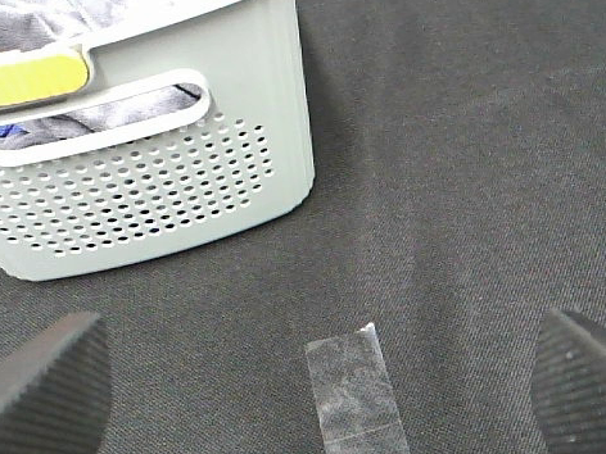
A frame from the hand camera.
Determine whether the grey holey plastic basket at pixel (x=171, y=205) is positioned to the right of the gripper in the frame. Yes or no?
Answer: no
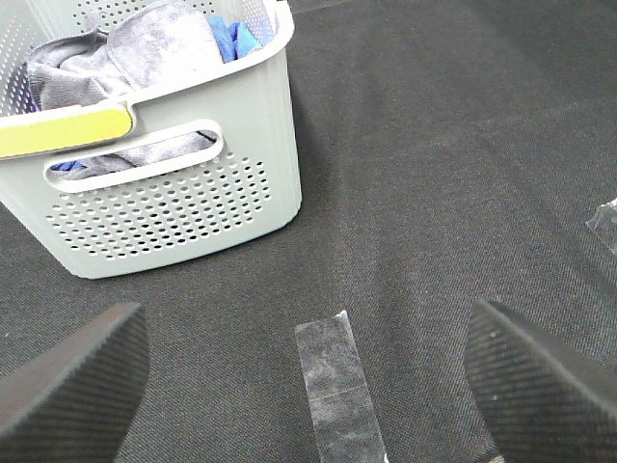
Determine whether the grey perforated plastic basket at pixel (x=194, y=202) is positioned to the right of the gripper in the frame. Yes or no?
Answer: no
